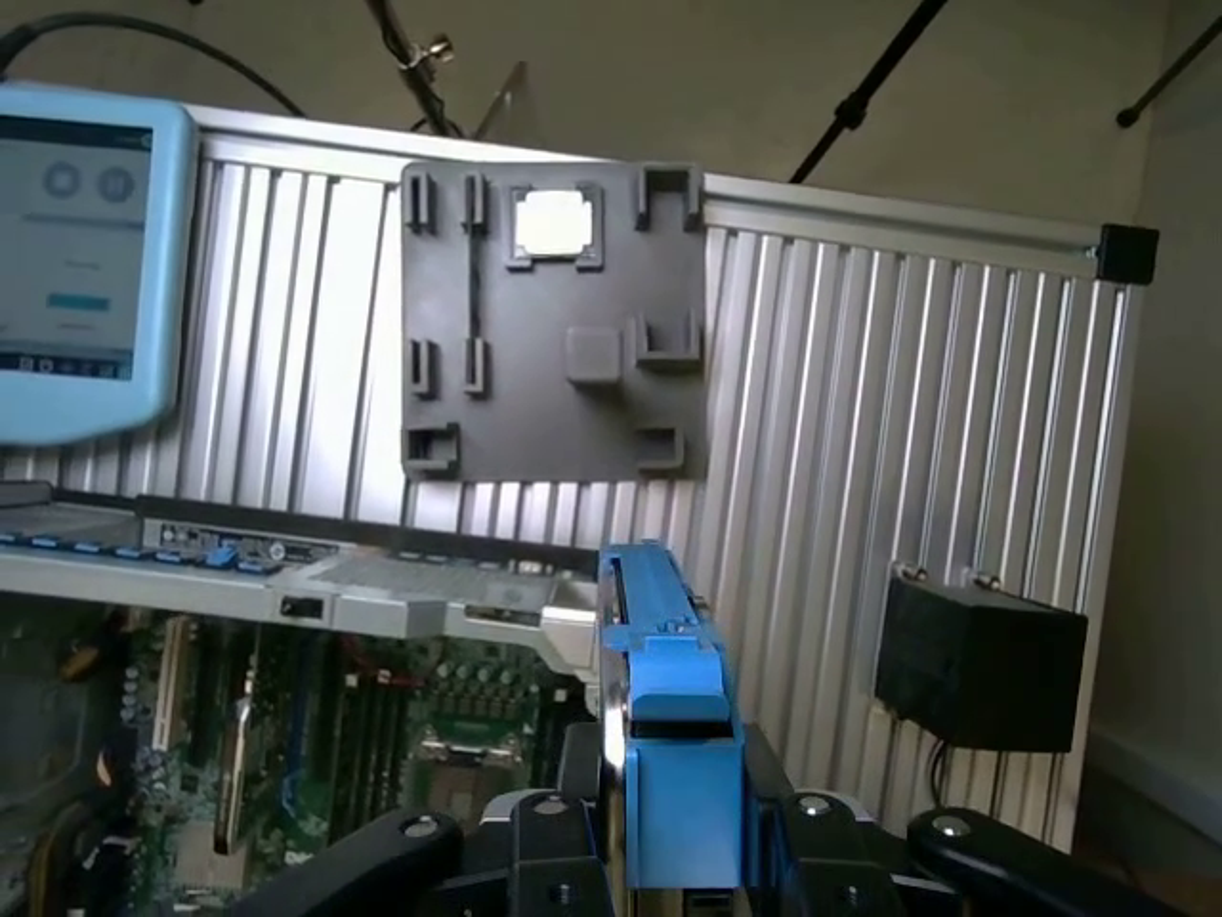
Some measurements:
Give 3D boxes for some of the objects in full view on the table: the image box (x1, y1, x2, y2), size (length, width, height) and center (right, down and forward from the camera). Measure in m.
black box: [874, 577, 1088, 753], [0.092, 0.088, 0.104], [0.228, 0.125, 0.477] m
dark gray plastic tray: [401, 162, 706, 481], [0.216, 0.203, 0.144], [-0.037, -0.094, 0.451] m

